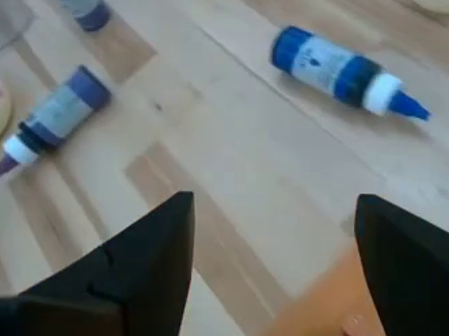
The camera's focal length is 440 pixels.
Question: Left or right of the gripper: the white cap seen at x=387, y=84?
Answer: Right.

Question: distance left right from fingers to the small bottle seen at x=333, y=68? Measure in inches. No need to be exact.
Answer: 2 inches right.

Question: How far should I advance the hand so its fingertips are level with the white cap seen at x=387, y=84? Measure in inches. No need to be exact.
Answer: Approx. 7 inches.

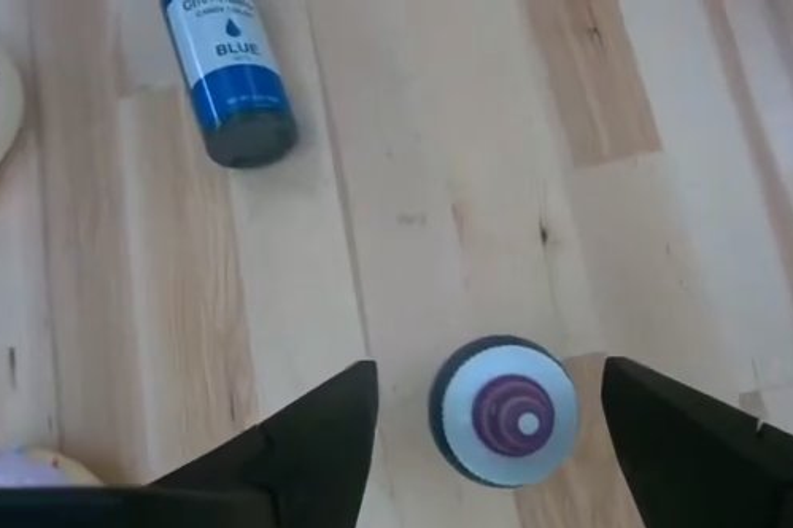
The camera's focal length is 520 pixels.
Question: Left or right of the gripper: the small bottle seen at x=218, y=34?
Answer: Left.

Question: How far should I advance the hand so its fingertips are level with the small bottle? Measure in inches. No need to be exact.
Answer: Approx. 4 inches.

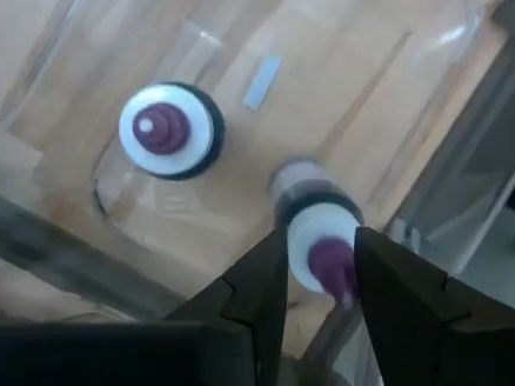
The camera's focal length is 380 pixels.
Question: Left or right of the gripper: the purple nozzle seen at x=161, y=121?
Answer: Left.

